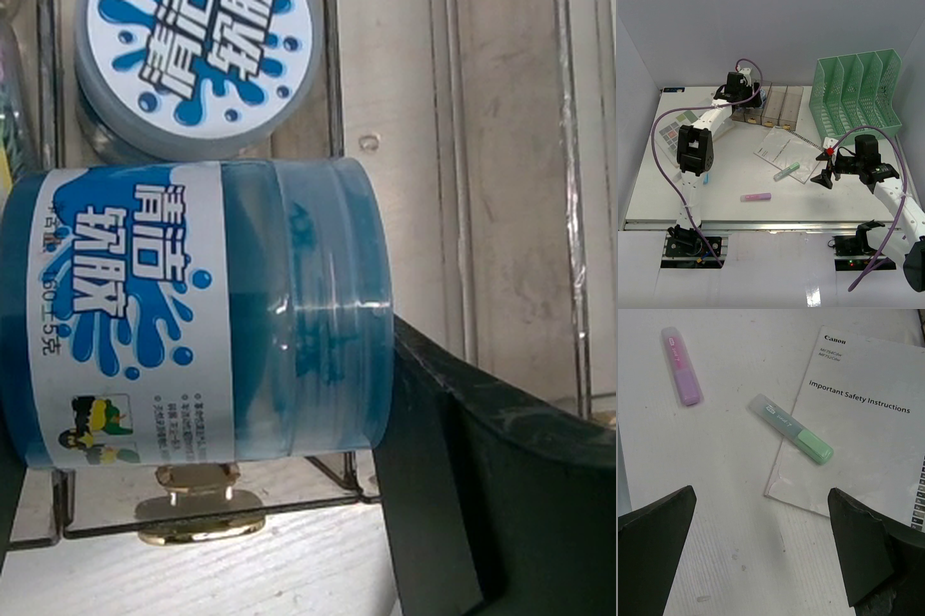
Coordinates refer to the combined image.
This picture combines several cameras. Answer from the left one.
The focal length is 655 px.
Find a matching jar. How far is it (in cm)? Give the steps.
Position in the image: (198, 34)
Edge pixels: (75, 34), (319, 34)
Apparent span = 319 - 75 = 244 px
Real span ≈ 6.3 cm
Depth = focal length × real span / apparent span = 655 × 6.3 / 244 = 16.9 cm
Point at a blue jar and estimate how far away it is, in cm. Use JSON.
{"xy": [189, 316], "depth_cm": 10.6}
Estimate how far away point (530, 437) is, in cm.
7.4
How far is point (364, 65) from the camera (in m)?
0.253
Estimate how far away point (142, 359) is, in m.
0.107
